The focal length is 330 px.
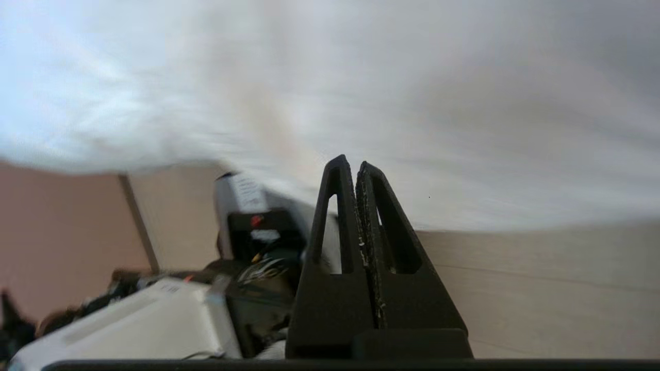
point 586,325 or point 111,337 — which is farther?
point 586,325

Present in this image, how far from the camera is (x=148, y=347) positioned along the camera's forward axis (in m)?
0.52

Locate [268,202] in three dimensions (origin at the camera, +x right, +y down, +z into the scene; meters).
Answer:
(-0.152, 0.037, 0.785)

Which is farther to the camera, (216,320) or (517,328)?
(517,328)

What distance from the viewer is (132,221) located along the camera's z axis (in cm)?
206.5

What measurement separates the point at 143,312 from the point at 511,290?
775 millimetres

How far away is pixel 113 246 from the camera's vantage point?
198.7 cm

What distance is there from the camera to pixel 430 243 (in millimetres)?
854

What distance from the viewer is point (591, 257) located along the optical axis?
64.4 cm

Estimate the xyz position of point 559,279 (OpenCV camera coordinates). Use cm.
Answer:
(48.7, 19.9, 69.9)

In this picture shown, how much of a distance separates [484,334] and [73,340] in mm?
878

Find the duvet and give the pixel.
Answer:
(412, 103)

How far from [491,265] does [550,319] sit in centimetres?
16.8

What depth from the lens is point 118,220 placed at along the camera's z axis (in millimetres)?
2014

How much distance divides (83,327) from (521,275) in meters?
0.86

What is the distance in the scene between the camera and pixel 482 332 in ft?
2.81

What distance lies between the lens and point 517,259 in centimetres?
73.9

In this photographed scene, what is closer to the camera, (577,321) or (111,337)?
(111,337)
